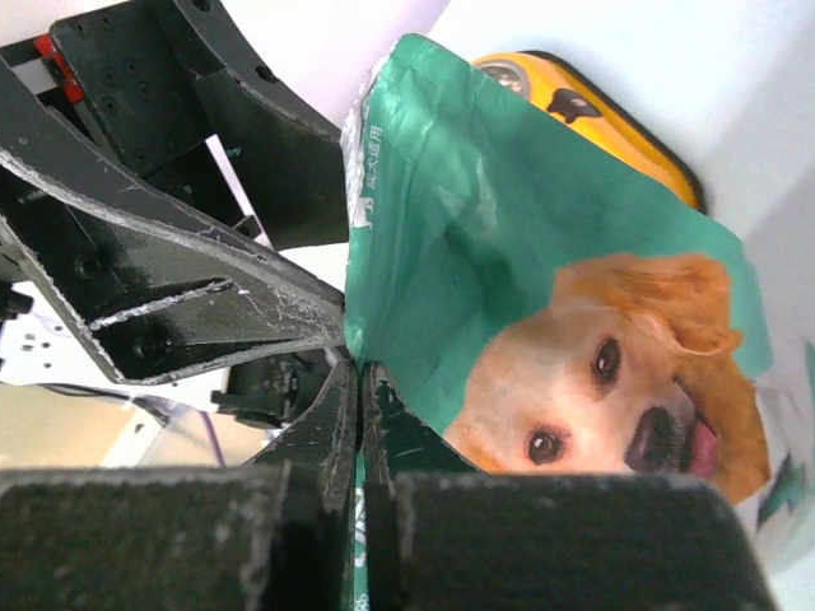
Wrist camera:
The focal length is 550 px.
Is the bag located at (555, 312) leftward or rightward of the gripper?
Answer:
right
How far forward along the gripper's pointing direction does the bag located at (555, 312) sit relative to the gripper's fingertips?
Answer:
1.5 cm
